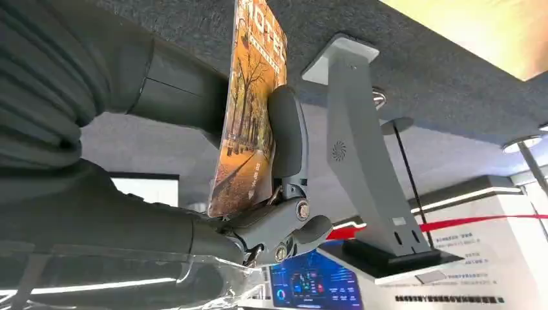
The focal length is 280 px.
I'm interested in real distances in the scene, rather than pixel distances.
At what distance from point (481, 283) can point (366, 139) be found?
15.667ft

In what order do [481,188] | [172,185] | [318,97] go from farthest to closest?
1. [481,188]
2. [172,185]
3. [318,97]

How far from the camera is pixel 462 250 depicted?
4675mm

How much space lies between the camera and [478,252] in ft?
14.728

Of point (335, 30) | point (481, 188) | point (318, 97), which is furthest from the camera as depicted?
point (481, 188)

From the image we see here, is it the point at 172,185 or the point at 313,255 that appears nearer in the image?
the point at 172,185

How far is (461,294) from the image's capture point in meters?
4.629

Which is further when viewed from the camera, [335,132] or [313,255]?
[313,255]

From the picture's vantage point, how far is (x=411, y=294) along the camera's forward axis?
5.333 metres

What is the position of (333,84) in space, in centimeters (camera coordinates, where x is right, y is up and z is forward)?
(28.4, 34.7, 134.3)

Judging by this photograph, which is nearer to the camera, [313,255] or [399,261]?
[399,261]

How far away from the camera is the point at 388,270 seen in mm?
915

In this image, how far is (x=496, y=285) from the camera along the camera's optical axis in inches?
167.25

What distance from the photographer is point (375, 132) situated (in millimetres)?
1286

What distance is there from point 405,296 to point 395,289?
23.2 cm

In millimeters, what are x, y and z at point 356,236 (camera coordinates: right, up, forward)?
(337, -329, 1148)

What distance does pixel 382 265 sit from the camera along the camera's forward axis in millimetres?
940

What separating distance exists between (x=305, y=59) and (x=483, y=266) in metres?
4.886

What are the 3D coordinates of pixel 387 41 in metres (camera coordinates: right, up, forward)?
(0.574, 0.588, 1.413)

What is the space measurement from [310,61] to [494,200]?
4628 mm

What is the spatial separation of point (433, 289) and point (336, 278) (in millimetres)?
2198

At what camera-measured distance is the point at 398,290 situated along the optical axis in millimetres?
5553

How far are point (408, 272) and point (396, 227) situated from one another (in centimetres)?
17.8
